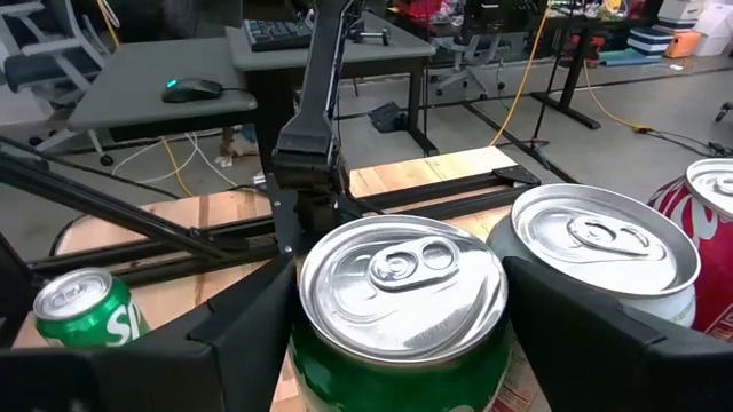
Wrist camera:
[request] In Hebrew reading order, which of the green can seen at (400, 303) or the silver-topped can seen at (601, 258) would be read first?
[reply] The silver-topped can
[request] Which way would a fan aimed from the silver-topped can seen at (601, 258) at the green can seen at (400, 303) push the air, left or right as seen by the camera?
[reply] Left
